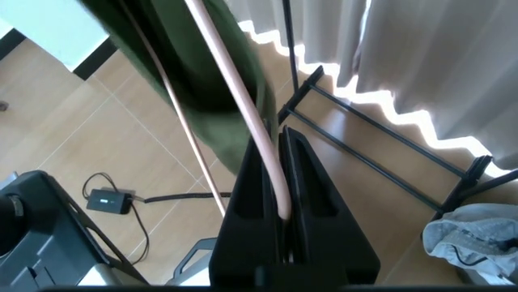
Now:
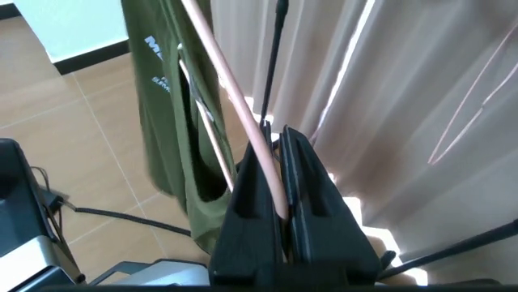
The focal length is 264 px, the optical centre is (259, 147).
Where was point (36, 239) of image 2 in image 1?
[94, 268]
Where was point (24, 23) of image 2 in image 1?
[32, 44]
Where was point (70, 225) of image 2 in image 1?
[147, 216]
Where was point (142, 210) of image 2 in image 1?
[201, 186]
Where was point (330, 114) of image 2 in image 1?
[372, 19]
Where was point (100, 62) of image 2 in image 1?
[112, 54]
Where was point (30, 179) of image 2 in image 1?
[69, 208]
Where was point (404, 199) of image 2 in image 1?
[491, 96]
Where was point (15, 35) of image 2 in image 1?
[31, 57]
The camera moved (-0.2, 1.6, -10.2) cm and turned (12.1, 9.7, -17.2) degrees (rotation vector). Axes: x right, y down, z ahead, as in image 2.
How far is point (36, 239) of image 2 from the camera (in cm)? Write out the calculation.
In image 1: (94, 268)
Lens distortion: small
With the camera's turn undone = (94, 268) rotated by (-12.1, -9.7, 17.2) degrees = (-51, 288)
Shift in x = -51 - 36 = -87 px
Pixels from centre = -51 - 259 = -310 px
Depth = (focal length × move right - pixels from centre × move ahead) / shift = (264 × (-0.2) - (-310) × (-10.2)) / (-87) = (-52.8 - 3162) / (-87) = -3214.8 / (-87) = 37.0 cm
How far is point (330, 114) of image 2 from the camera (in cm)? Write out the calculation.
In image 1: (372, 19)
Lens distortion: small
With the camera's turn undone = (372, 19) rotated by (-12.1, -9.7, 17.2) degrees = (338, 114)
Shift in x = 338 - 330 = 8 px, too small to triangulate
Depth ≈ 103.3 cm
